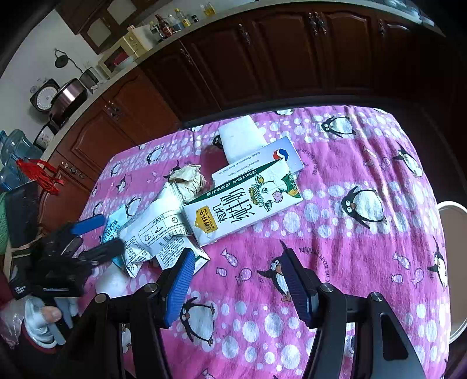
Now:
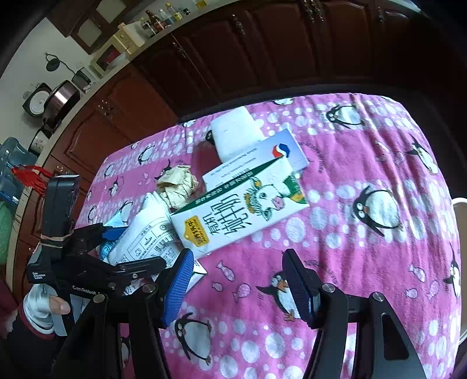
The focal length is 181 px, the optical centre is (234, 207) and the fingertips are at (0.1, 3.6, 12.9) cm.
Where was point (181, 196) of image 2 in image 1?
[191, 192]
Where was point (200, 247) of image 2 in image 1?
[209, 234]
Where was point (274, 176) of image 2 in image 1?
[274, 174]
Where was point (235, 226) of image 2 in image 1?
[241, 215]
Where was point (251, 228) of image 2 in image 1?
[253, 217]
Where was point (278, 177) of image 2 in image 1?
[278, 175]
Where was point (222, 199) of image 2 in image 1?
[230, 192]
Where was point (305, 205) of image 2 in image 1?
[300, 200]
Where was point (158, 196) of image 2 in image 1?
[175, 188]
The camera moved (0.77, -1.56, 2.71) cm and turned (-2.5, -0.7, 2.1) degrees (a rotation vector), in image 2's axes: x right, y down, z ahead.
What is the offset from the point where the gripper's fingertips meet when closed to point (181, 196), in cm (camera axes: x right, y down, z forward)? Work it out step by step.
In image 1: (191, 192)
Lens distortion: too large to triangulate
Estimated depth ≈ 21.2 cm
Right of the camera ≈ -6.4 cm
Down from the camera ≈ -1.2 cm
Offset = (right, down, depth) − fingertips = (-6.4, -1.2, 21.2) − (0.1, 3.6, 12.9) = (-6.5, -4.8, 8.3) cm
If I closed now, would that point be between the fingertips? no
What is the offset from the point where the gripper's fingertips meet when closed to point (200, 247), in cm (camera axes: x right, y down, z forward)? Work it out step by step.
In image 1: (209, 234)
Lens distortion: small
Without the rotation = (209, 234) rotated by (2.5, 0.7, -2.1) degrees = (212, 227)
Shift in y = 227 − 247 = -20 px
Pixels from centre = 227 − 207 = 20 px
Depth = (focal length × move down − pixels from centre × move ahead) ÷ shift = (181 × (-1.56) − 20 × 2.71) ÷ (-20) = (-282.36 − 54.2) ÷ (-20) = -336.56 ÷ (-20) = 16.8 cm
Right of the camera ≈ -3.2 cm
Down from the camera ≈ 3.9 cm
Offset = (right, down, depth) − fingertips = (-3.2, 3.9, 16.8) − (0.1, 3.6, 12.9) = (-3.3, 0.3, 3.9) cm
If I closed now, would that point be between the fingertips? no
